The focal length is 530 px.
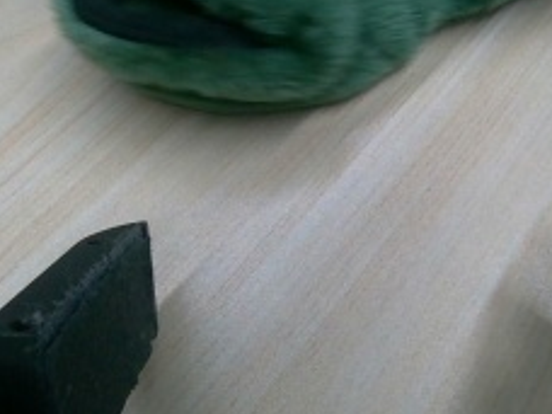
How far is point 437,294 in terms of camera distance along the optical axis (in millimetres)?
104

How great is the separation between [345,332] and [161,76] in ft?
0.216

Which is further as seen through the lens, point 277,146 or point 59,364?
point 277,146

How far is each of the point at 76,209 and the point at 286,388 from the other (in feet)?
0.200

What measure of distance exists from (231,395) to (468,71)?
0.097 m

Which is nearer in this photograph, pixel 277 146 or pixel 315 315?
pixel 315 315

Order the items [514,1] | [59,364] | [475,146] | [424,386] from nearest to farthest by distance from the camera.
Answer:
[59,364] → [424,386] → [475,146] → [514,1]

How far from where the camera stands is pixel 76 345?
6.5cm

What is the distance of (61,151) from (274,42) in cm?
5.7

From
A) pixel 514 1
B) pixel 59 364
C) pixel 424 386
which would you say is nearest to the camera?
pixel 59 364

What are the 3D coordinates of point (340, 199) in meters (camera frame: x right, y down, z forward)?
(0.014, -0.002, 0.116)

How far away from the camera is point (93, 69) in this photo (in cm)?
14.0

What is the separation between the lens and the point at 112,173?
123 mm

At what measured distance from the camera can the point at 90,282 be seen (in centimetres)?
7.1

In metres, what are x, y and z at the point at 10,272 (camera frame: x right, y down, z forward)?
(-0.055, 0.014, 0.112)

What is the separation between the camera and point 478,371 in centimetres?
9.6

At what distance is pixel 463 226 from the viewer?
11.1 centimetres

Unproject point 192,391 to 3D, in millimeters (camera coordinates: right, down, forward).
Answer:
(-15, 34, 98)

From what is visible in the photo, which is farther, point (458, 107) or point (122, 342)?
point (458, 107)

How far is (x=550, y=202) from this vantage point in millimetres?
112

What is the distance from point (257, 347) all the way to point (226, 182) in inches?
1.51

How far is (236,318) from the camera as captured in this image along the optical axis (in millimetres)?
104

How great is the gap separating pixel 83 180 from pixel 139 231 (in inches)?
1.73
